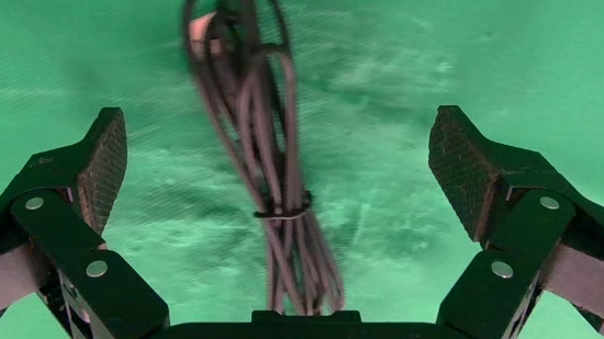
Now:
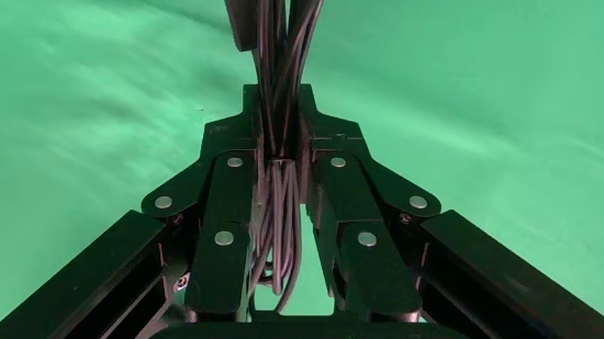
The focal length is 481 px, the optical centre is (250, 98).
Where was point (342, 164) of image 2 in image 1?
on the gripper
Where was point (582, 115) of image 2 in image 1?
out of view
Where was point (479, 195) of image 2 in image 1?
out of view
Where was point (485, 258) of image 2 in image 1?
on the gripper
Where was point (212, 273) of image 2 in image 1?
on the gripper
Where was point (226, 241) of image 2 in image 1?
on the gripper
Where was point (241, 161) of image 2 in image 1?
on the gripper
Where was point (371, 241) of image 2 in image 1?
on the gripper
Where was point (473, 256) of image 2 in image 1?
on the gripper
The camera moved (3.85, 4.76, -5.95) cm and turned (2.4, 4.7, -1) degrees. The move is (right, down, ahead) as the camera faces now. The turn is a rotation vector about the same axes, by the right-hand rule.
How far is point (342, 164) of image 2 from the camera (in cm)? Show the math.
Match in image 1: it moves with the camera, so can't triangulate
Estimated depth ≈ 11.3 cm
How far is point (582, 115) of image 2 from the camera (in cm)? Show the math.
Match in image 1: out of view, so can't triangulate
Estimated depth ≈ 29.1 cm
